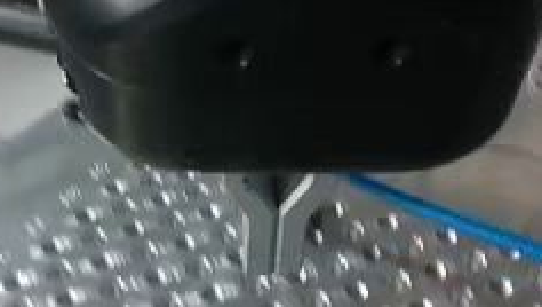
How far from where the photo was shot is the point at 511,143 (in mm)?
300

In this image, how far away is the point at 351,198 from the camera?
260 millimetres

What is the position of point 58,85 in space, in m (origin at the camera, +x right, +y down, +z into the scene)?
(-0.571, -0.182, 1.856)

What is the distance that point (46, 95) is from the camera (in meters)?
1.813

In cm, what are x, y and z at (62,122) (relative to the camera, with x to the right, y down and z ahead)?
(-9.1, -1.4, 30.1)

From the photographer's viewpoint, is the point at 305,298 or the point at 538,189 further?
the point at 538,189

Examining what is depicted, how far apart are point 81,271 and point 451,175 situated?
0.484 feet

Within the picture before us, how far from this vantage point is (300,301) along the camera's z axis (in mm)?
210

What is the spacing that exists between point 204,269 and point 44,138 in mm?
110

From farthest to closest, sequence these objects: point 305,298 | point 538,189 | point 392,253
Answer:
1. point 538,189
2. point 392,253
3. point 305,298

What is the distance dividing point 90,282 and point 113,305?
0.043ft

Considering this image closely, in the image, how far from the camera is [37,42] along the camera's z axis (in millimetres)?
484

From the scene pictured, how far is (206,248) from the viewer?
22.8 centimetres

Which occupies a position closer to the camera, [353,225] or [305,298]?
[305,298]

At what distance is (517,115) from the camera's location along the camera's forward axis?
32.1 cm

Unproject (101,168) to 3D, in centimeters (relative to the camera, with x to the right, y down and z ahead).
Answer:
(-6.6, 0.6, 26.9)

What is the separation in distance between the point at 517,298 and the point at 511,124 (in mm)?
117

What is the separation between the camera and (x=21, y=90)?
183.6 cm

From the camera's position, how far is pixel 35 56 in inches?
79.24

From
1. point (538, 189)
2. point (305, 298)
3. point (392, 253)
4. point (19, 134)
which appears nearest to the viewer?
point (305, 298)

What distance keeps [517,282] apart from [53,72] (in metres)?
1.856

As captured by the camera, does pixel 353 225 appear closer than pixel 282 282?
No

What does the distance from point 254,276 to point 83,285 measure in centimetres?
5.4
